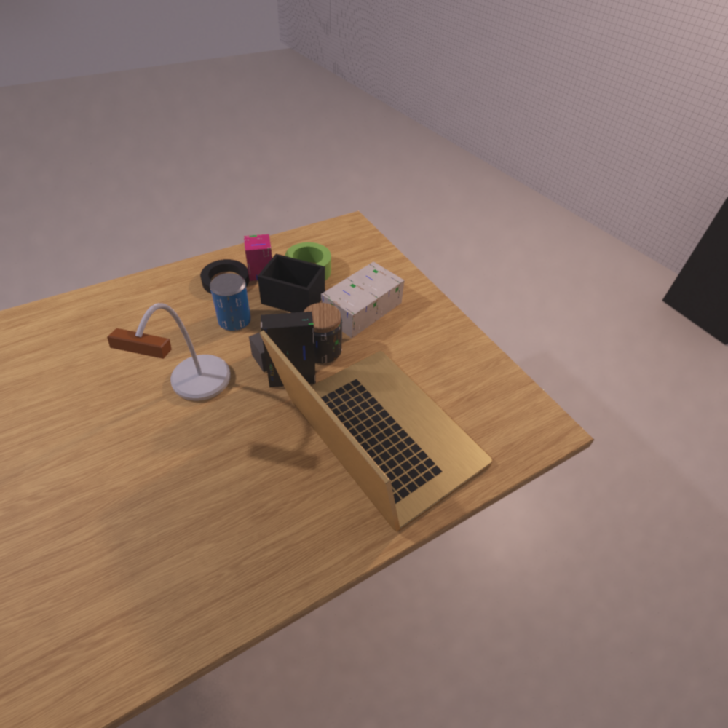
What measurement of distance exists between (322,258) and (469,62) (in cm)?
290.3

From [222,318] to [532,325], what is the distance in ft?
6.045

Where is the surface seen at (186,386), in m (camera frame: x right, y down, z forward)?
(-0.352, 0.045, 1.010)

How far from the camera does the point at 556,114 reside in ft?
10.144

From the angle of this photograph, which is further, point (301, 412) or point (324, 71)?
point (324, 71)

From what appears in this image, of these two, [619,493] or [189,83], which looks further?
[189,83]

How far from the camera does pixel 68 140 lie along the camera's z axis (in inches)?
142.04

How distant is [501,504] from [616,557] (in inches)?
16.46

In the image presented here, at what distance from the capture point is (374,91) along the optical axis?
4.359 metres

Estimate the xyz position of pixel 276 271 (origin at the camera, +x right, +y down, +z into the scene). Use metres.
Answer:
(-0.210, -0.220, 1.223)

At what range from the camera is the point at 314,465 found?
926 millimetres

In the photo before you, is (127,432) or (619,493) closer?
(127,432)

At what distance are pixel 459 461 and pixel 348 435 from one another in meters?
0.301

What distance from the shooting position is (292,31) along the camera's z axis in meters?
4.982

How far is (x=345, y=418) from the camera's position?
983 mm

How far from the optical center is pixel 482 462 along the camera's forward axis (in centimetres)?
93.3

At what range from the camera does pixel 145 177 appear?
332.0 cm
